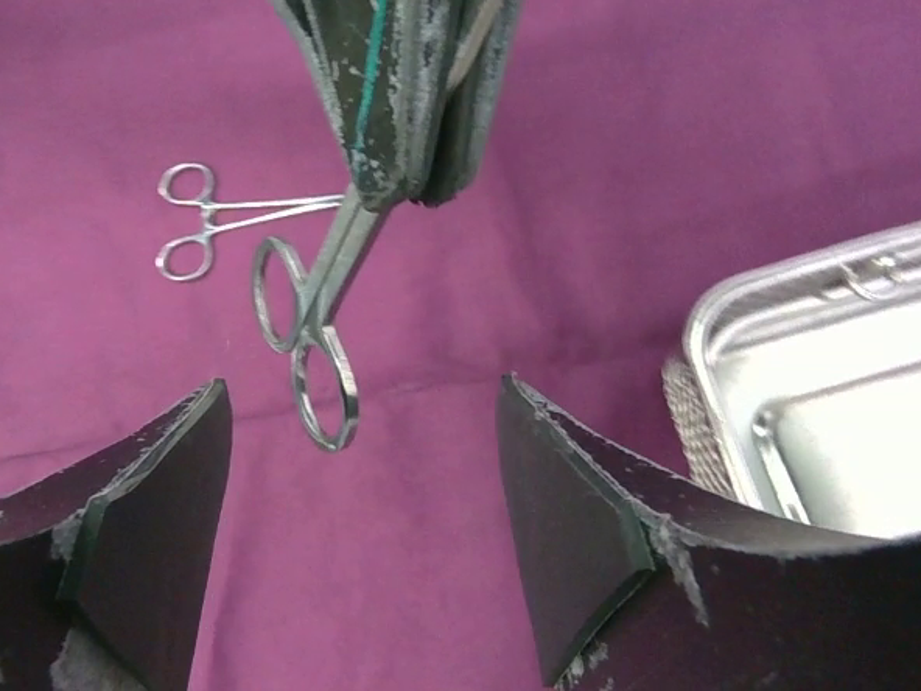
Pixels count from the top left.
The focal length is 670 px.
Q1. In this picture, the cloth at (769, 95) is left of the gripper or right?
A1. The answer is right.

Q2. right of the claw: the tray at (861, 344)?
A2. yep

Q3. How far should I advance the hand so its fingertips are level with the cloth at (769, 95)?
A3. 8.2 in more.

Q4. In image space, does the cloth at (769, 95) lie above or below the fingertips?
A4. In the photo, the cloth at (769, 95) is above the fingertips.

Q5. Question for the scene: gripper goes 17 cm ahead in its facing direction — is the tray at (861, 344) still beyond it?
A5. nope

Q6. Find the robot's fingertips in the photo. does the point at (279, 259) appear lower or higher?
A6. The point at (279, 259) is higher in the photo.

